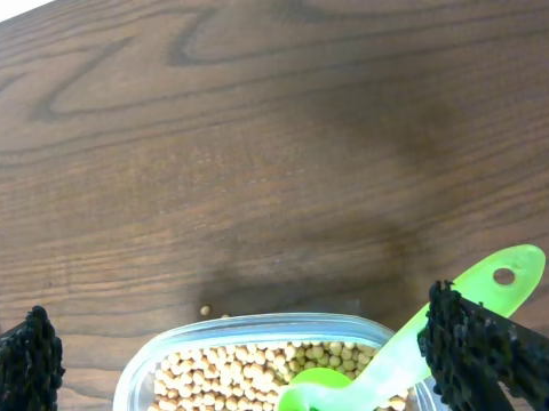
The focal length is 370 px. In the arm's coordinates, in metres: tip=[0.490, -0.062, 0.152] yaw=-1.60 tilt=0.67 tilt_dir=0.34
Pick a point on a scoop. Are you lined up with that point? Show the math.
Scoop: pixel (320, 389)
Going straight down, the gripper lands at: (282, 309)
Error right in the image ≈ 0.017 m
Error up in the image ≈ -0.037 m
Image right, in the arm's axes = (cos(yaw), sin(yaw)) = (cos(-1.60), sin(-1.60)) = (-0.029, -1.000)
Image up, in the arm's axes = (-sin(yaw), cos(yaw)) = (1.000, -0.029)
Move = error right × image right + error up × image up = 0.017 × (-0.029, -1.000) + (-0.037) × (1.000, -0.029) = (-0.037, -0.016) m
New position = tip + move = (0.490, -0.062) + (-0.037, -0.016) = (0.453, -0.078) m
Length of the move = √((-0.037)² + (-0.016)²) = 0.040 m
Lined up (within 0.02 m)? 0.040 ≥ 0.02, so no
